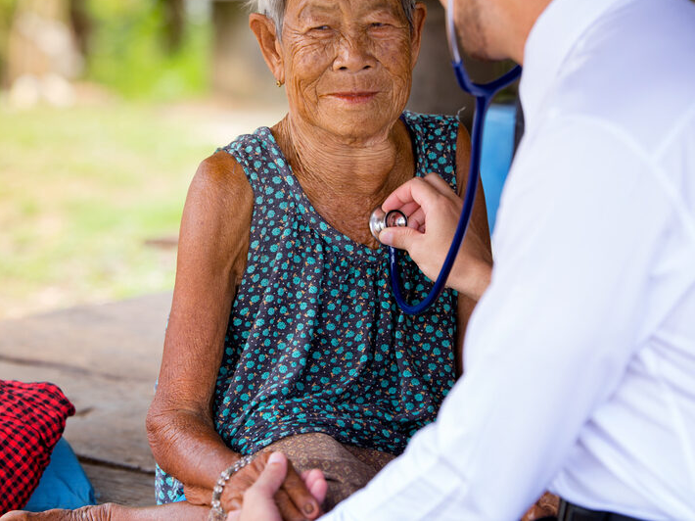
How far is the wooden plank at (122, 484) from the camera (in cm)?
251.8
